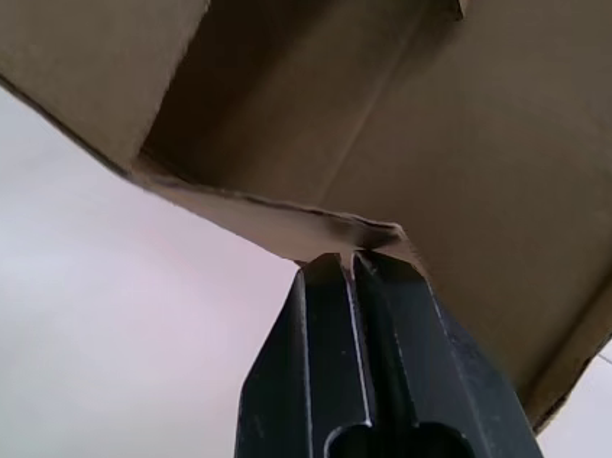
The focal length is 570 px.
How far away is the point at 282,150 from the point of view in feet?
0.451

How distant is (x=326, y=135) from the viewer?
5.29 inches

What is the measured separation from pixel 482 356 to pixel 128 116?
0.059 meters

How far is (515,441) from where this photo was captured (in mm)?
62

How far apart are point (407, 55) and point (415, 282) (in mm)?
70

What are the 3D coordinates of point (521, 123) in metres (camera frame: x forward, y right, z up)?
(0.119, 0.044, 0.022)

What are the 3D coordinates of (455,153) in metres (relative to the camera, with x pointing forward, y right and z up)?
(0.122, 0.031, 0.016)

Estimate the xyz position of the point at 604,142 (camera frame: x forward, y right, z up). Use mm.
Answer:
(113, 58, 17)

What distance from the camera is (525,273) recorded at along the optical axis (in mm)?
111

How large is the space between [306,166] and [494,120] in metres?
0.043

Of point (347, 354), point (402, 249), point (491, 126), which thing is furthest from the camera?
point (491, 126)

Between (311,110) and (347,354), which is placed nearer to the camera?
(347,354)

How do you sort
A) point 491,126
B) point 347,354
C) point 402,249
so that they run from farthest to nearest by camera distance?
point 491,126 > point 402,249 > point 347,354

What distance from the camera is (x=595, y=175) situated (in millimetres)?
111

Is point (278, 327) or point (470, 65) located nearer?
point (278, 327)

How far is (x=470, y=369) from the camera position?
0.067 m

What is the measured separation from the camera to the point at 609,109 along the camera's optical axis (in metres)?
0.114

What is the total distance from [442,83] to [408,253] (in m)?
0.048

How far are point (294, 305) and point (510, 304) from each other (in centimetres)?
5.2

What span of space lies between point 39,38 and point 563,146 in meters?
0.099

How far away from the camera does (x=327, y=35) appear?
139 mm

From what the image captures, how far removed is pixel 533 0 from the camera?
0.406 feet

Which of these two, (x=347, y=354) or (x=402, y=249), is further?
(x=402, y=249)
